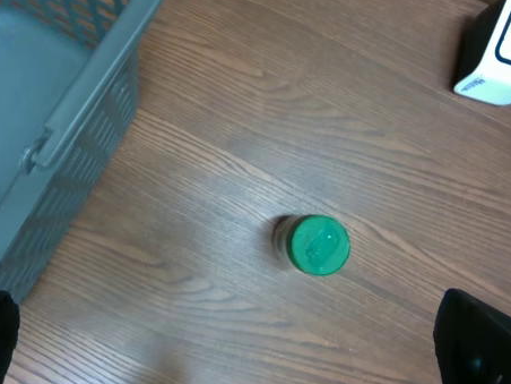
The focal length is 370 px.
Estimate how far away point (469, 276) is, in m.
0.493
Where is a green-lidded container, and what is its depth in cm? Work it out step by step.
Position in the image: (310, 236)
Edge pixels: (312, 215), (312, 274)
Span in the image = 274 - 215 = 59 px
True span ≈ 6.3 cm
Distance from the camera = focal length × true span / span in the image = 370 × 6.3 / 59 = 39.5 cm
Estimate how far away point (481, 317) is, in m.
0.078
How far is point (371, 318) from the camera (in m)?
0.476
